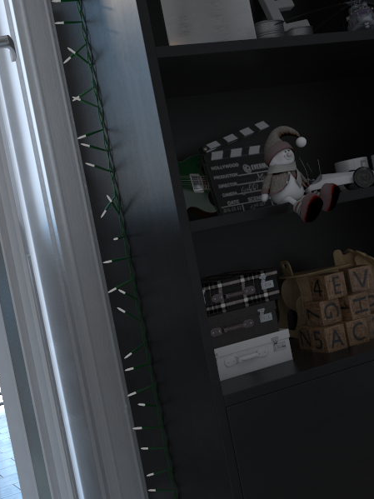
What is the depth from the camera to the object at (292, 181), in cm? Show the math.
Edge pixels: (302, 136), (303, 221)
Real size across the line of sight ≈ 15.4 cm
Apparent size = √((303 - 302)² + (221 - 136)²) = 85 px
Focal length ≈ 740 px
Depth = focal length × real size / apparent size = 740 × 15.4 / 85 = 134.1 cm
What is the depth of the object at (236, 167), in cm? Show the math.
Edge pixels: (236, 131), (236, 212)
Real size across the line of sight ≈ 17.8 cm
Apparent size = 212 - 131 = 81 px
Depth = focal length × real size / apparent size = 740 × 17.8 / 81 = 162.6 cm
